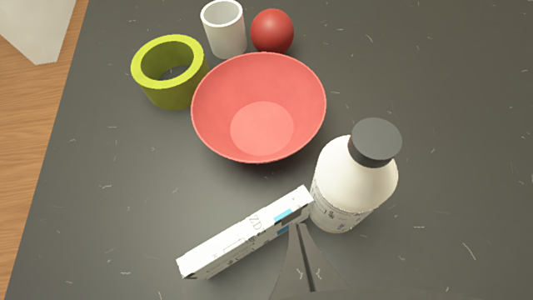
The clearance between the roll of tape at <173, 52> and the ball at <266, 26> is 7.4 cm.
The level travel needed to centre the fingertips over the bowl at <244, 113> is 17.9 cm.
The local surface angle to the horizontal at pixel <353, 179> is 61°.
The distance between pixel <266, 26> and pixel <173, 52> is 15.0 cm.
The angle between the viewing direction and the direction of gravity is 27°.
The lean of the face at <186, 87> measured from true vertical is 1°.
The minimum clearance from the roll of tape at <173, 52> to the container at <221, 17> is 2.4 cm.
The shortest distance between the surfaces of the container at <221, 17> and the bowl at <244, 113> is 6.3 cm.
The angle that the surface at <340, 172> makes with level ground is 61°.
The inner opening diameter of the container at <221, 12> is 5.5 cm.
